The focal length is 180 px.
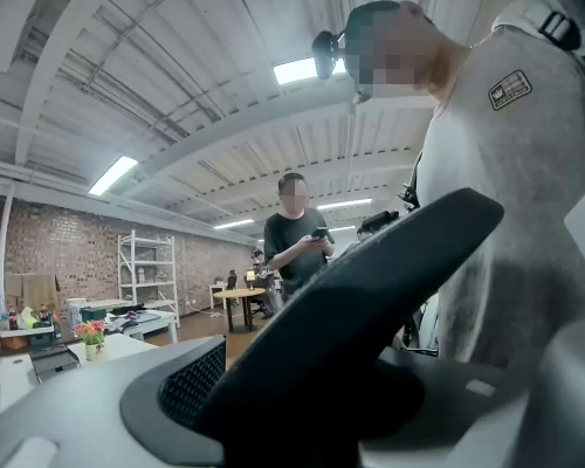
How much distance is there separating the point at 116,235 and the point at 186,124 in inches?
103.45

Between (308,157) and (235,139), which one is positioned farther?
(308,157)

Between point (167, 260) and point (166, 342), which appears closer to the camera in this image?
point (166, 342)

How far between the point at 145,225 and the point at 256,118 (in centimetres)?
341.3

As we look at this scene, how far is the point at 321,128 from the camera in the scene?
236.6 cm

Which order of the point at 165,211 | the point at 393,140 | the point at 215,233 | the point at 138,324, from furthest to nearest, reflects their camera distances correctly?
the point at 215,233, the point at 165,211, the point at 393,140, the point at 138,324

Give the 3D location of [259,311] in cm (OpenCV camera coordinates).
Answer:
(-77.1, 184.7, 387.5)

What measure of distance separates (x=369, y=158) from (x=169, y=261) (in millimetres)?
4570

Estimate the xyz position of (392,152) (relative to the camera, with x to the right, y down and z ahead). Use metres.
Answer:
(1.842, -1.512, 2.992)

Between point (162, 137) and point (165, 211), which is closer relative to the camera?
point (162, 137)

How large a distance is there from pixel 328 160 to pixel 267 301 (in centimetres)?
300.6

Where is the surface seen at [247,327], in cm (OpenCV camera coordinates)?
(-86.7, 183.6, 310.7)

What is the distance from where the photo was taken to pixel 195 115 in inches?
68.41

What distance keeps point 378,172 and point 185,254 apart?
522.4 cm

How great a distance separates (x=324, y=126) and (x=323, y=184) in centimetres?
187.4

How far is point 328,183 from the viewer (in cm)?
414.5

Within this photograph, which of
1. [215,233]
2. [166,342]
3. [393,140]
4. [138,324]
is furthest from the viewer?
[215,233]

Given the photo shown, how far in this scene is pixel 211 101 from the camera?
5.308 ft

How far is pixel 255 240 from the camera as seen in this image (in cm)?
521.8

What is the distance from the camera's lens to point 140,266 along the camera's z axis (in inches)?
113.25

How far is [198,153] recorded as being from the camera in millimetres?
2045

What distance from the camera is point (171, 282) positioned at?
124.37 inches

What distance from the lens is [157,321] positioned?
118.4 centimetres
